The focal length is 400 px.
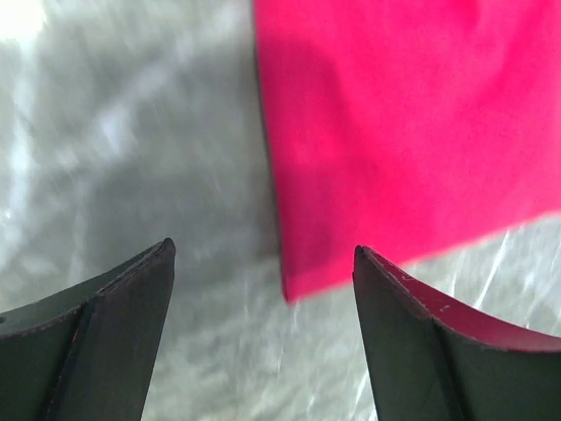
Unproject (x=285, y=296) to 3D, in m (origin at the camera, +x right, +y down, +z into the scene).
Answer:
(0.002, 0.042, 0.193)

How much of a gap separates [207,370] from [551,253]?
275 mm

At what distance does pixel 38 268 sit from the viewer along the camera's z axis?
0.141 metres

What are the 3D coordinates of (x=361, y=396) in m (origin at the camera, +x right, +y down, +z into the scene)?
(0.051, 0.117, 0.251)

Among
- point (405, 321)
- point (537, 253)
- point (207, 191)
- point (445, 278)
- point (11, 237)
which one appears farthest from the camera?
point (537, 253)

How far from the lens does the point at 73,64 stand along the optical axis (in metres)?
0.127

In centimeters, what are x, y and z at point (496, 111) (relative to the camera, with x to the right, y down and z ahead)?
(11.1, -5.1, 20.3)

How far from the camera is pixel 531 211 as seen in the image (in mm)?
238

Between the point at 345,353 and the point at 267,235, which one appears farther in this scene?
the point at 345,353

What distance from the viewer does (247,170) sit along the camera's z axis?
167 millimetres

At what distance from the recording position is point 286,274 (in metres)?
0.181

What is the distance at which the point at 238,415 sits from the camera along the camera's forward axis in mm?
207

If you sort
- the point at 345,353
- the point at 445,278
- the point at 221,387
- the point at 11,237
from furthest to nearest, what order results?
1. the point at 445,278
2. the point at 345,353
3. the point at 221,387
4. the point at 11,237

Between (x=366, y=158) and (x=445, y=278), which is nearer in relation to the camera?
(x=366, y=158)

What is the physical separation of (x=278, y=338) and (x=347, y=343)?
4.8 cm

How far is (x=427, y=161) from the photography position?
0.191 m

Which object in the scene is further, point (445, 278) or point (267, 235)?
point (445, 278)

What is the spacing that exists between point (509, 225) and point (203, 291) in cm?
18.1

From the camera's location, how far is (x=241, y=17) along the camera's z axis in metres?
0.147

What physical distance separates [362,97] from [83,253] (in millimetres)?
128

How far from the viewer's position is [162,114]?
5.70 inches

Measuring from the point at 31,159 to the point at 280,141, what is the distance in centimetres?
9.0

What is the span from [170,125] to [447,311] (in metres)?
0.112
